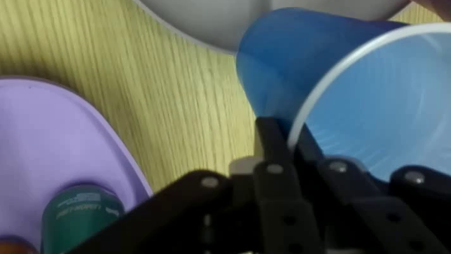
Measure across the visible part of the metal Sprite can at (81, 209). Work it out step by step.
Real size ≈ 5.1 cm
Edges: (42, 236), (110, 191)
Apparent size = √((110 - 42)² + (236 - 191)²) = 82 px
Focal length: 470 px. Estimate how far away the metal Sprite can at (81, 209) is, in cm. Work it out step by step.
Depth = focal length · real size / apparent size = 470 · 5.1 / 82 = 29.2 cm
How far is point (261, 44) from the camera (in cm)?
21.0
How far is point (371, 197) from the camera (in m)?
0.111
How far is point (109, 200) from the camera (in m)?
0.315
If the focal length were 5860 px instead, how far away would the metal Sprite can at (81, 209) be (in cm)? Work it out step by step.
Depth = focal length · real size / apparent size = 5860 · 5.1 / 82 = 364.5 cm
